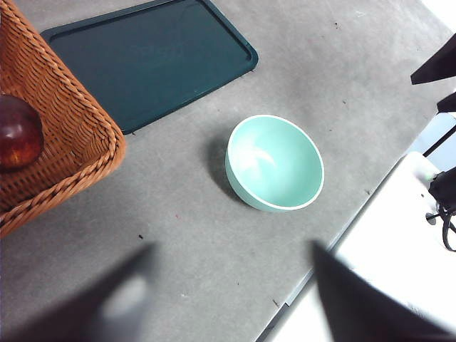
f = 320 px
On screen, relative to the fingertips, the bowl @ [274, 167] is higher.
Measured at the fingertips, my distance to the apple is 242 mm.
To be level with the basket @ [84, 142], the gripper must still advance 204 mm.
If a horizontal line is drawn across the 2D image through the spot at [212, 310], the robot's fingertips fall above it.
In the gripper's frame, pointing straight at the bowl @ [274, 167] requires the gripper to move down.
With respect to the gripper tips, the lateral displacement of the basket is 147 mm to the left.
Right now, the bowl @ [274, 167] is 311 mm from the gripper tips.
